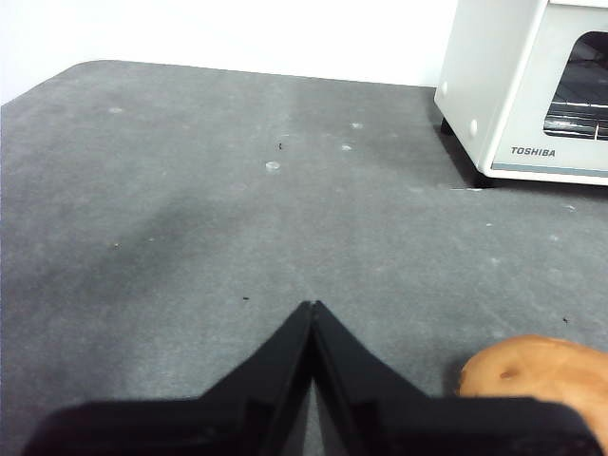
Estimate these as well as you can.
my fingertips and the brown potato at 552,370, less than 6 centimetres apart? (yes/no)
No.

